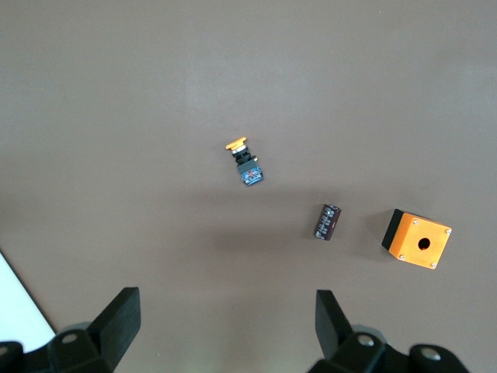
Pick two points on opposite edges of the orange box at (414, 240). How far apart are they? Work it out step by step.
Actual span ≈ 8.0 cm
Opposite edges: (407, 261), (424, 217)
Span in the image = √((424 - 407)² + (261 - 217)²) = 47 px
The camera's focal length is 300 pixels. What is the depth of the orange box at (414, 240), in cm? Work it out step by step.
Distance from the camera = focal length × actual span / span in the image = 300 × 8.0 / 47 = 51.1 cm
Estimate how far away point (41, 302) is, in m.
0.590
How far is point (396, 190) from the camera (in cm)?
55.0
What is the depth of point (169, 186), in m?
0.549
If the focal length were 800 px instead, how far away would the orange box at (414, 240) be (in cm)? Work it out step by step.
Distance from the camera = focal length × actual span / span in the image = 800 × 8.0 / 47 = 136.2 cm
